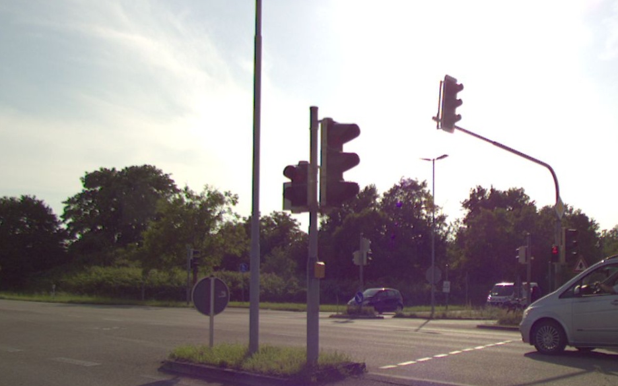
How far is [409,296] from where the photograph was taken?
5942 centimetres

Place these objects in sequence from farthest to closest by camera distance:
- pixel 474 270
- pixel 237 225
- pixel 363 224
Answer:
pixel 363 224, pixel 474 270, pixel 237 225

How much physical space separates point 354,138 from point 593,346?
6.15 m

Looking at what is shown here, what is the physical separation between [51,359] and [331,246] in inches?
2317

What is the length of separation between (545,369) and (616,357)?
2.96 metres

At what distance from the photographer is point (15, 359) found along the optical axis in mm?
11435

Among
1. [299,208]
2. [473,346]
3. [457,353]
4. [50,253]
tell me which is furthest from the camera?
[50,253]

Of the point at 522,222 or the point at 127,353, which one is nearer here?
the point at 127,353

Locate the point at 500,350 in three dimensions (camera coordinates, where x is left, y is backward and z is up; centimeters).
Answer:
(-392, -1295, -311)

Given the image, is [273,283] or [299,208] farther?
[273,283]

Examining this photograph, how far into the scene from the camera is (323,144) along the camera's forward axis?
8.49 meters

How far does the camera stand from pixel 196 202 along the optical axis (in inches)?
2042

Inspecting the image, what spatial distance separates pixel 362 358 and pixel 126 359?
3.97m

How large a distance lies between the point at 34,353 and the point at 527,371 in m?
8.88

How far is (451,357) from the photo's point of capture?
1140 cm

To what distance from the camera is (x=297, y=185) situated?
8569 millimetres

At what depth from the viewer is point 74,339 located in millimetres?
14929

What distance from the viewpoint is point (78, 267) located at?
76094 mm

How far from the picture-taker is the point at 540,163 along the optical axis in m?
20.4

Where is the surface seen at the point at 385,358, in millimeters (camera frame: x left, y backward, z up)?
(-1282, -10769, -2692)

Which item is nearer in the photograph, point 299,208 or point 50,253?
point 299,208

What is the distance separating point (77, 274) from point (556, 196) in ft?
200

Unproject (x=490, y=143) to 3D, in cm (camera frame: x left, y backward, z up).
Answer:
(-515, -1844, 138)
